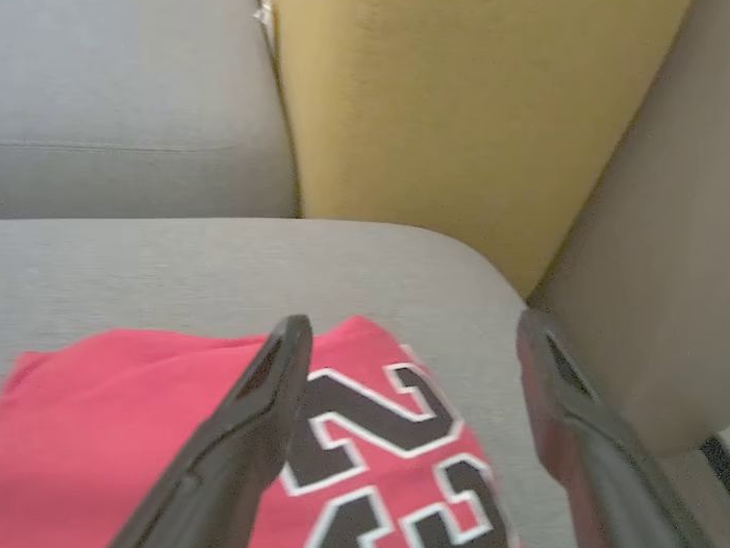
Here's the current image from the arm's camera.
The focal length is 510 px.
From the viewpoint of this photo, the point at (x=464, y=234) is 20in away.
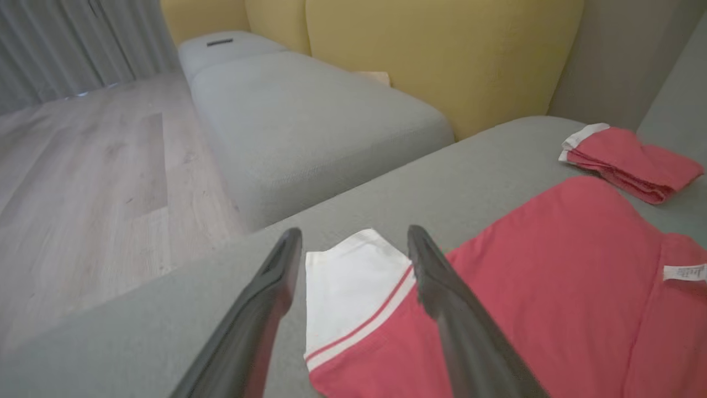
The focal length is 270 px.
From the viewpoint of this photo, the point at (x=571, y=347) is 9in away.
